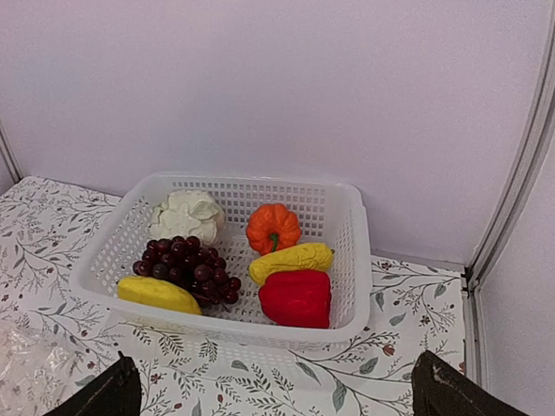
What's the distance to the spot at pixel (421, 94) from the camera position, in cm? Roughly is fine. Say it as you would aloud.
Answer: thirty-six centimetres
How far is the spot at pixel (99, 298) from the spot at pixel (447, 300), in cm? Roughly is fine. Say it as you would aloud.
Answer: forty-six centimetres
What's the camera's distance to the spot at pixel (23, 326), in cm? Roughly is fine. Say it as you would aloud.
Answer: thirty-seven centimetres
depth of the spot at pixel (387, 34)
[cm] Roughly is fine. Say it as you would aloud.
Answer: thirty-three centimetres
